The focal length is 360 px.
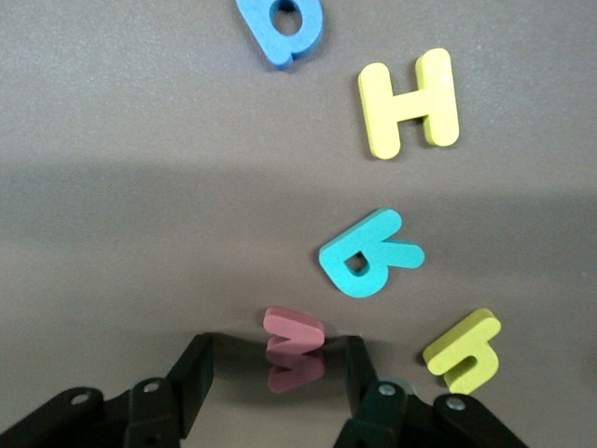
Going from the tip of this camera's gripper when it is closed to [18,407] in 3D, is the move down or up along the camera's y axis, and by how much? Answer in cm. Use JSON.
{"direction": "down", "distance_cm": 2.0}

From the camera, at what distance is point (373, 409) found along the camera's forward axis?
0.335 feet

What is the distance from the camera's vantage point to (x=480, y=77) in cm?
12.6

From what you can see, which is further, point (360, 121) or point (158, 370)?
point (158, 370)

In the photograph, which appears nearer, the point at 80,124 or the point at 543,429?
the point at 80,124

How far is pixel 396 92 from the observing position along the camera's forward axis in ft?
0.421

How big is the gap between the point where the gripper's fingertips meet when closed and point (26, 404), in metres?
0.117

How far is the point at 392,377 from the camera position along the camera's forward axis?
0.155 metres

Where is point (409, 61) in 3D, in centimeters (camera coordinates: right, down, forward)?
(3.8, -5.8, 12.6)

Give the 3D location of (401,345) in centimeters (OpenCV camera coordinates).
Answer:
(4.2, 4.9, 15.1)

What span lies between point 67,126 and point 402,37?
0.414ft

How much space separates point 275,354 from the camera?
0.147 metres

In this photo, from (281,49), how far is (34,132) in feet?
0.323

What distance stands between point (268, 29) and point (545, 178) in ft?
0.370

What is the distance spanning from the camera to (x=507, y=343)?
0.150m

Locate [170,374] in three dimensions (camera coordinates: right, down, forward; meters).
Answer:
(-0.045, 0.050, 0.123)

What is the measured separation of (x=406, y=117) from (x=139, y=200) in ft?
0.341

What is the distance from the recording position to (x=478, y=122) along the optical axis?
130 millimetres

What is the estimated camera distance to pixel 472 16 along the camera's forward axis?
0.122 metres

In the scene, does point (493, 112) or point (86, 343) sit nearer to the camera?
point (493, 112)

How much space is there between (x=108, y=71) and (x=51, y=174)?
0.151 feet

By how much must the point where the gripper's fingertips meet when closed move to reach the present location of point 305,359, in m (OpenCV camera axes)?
(0.012, -0.009, -0.017)

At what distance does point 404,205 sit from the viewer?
0.451ft

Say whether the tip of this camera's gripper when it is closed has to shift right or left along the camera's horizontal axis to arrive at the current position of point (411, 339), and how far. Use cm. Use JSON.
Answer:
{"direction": "right", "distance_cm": 5.6}

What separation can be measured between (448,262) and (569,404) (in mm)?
87
